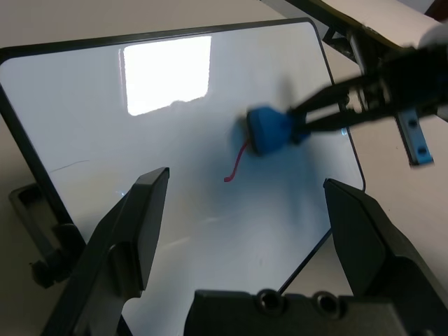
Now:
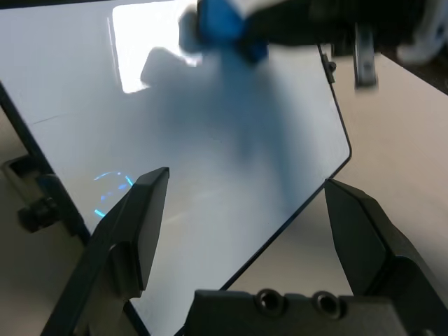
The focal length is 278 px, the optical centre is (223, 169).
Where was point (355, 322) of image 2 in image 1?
on the gripper
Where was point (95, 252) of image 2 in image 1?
on the gripper
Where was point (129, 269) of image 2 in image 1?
on the gripper
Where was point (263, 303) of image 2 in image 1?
on the gripper
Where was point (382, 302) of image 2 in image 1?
on the gripper
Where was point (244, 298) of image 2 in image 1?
on the gripper
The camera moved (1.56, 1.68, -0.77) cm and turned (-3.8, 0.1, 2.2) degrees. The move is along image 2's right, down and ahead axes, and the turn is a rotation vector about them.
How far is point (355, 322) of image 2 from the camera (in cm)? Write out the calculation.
In image 1: it moves with the camera, so can't triangulate
Depth ≈ 5.6 cm
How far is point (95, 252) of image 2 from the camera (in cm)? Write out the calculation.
In image 1: it moves with the camera, so can't triangulate
Depth ≈ 7.3 cm
